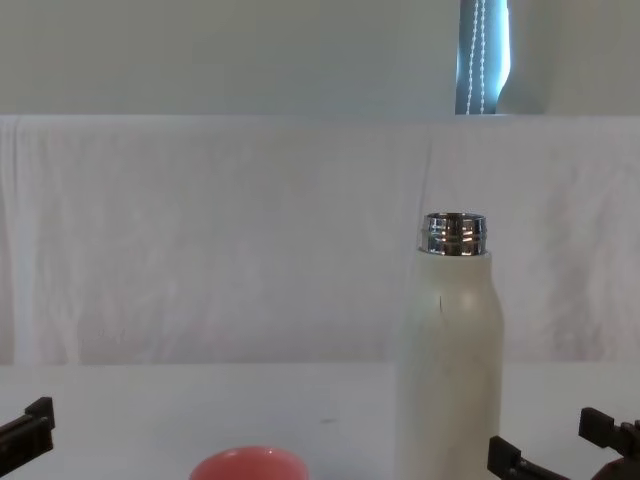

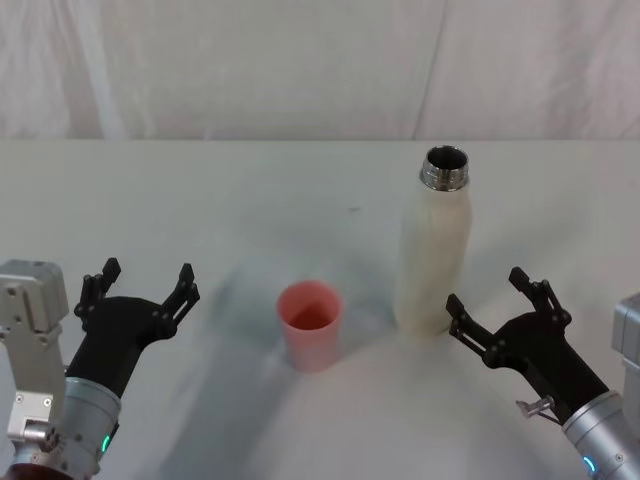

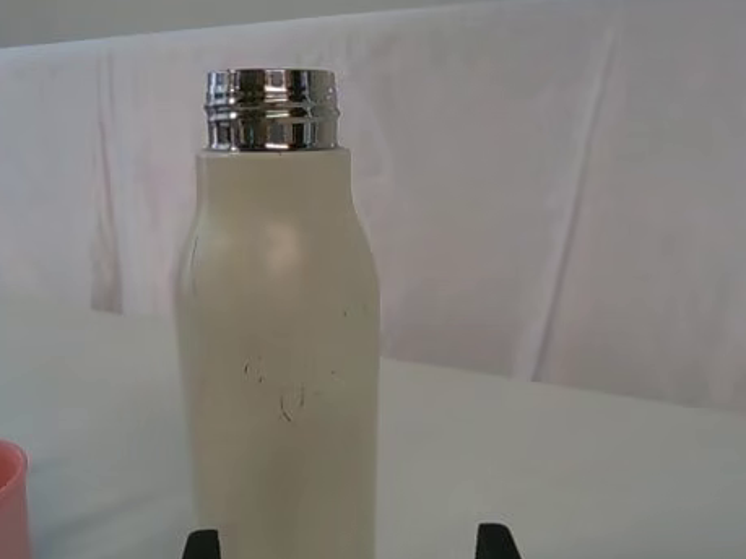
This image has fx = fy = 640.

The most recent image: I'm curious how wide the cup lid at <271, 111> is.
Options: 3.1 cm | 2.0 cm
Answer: 2.0 cm
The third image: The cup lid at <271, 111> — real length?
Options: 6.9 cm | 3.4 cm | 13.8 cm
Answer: 3.4 cm
